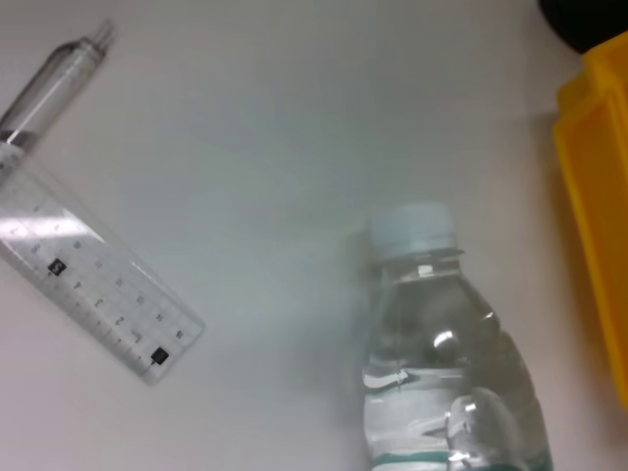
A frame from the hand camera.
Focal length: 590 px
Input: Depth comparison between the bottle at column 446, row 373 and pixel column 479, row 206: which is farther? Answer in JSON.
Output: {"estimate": "pixel column 479, row 206"}
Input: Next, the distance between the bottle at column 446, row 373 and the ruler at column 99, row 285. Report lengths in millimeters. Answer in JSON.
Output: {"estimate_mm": 132}
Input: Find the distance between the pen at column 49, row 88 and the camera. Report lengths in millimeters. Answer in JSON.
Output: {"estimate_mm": 231}
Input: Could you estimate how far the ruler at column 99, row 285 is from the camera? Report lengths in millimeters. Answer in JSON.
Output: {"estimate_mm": 226}
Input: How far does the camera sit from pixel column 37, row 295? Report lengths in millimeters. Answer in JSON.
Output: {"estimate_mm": 222}
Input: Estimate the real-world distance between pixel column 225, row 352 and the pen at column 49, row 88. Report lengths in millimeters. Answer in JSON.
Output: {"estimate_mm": 122}
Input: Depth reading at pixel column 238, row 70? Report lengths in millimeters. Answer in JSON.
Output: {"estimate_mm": 246}
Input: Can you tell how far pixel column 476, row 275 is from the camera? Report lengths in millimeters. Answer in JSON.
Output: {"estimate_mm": 247}
